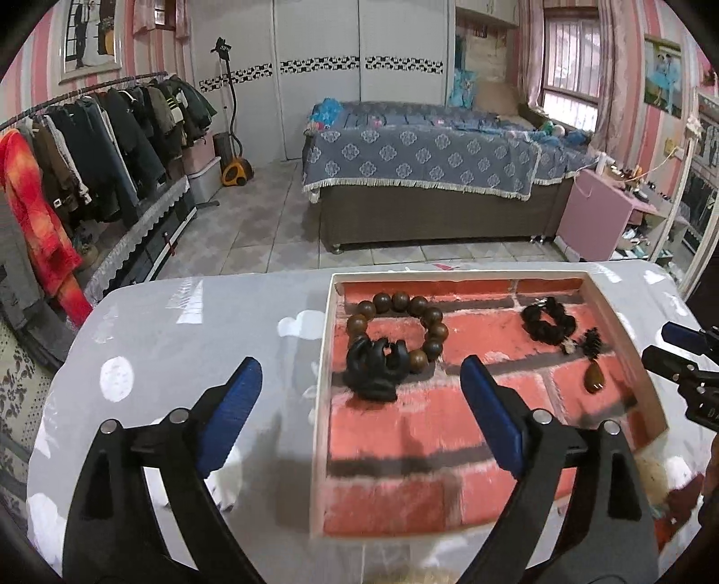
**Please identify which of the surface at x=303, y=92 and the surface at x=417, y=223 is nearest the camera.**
the surface at x=417, y=223

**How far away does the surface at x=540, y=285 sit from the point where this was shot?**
approx. 0.290 metres

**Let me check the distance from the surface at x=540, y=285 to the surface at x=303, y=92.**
approx. 3.236 metres

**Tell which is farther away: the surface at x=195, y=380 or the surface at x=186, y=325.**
the surface at x=186, y=325

